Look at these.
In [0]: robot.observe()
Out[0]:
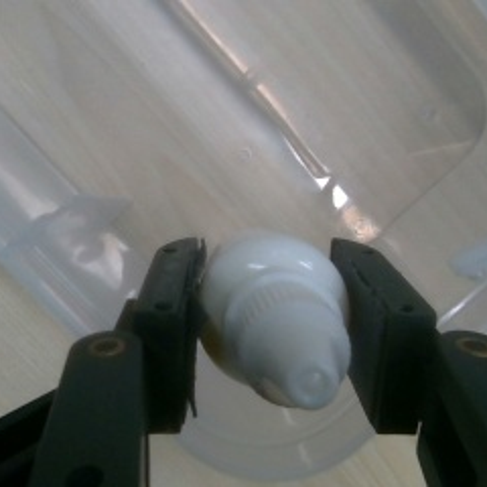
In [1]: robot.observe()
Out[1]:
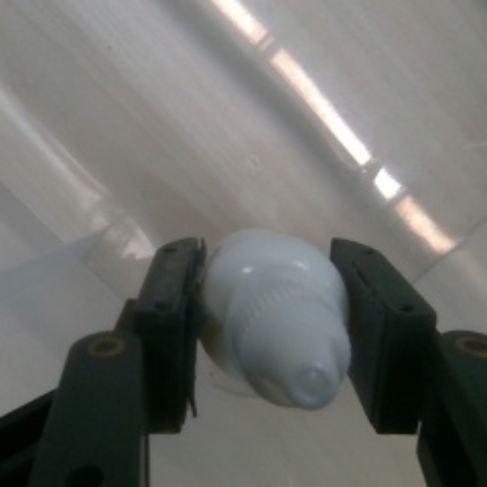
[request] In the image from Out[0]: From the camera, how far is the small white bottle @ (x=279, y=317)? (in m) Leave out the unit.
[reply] 0.074
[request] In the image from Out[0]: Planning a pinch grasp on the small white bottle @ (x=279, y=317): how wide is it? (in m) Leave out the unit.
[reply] 0.026
